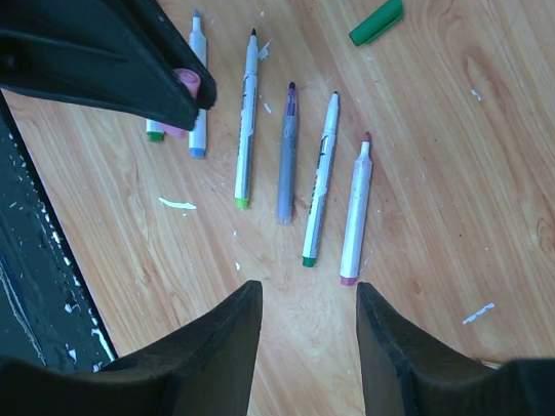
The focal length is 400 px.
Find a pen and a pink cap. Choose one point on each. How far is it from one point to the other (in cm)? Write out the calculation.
Pen: pixel (322, 176), depth ~ 29.3 cm
Pink cap: pixel (188, 76), depth ~ 17.1 cm
Gap in the image plane ~ 6.2 cm
Depth gap = 29.3 - 17.1 = 12.2 cm
Total distance = sqrt(gap in the image plane**2 + depth gap**2) = sqrt(6.2**2 + 12.2**2) = 13.7 cm
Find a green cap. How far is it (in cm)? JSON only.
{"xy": [388, 14], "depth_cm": 27.4}
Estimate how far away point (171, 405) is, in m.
0.062
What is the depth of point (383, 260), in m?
0.300
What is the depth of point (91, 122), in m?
0.332
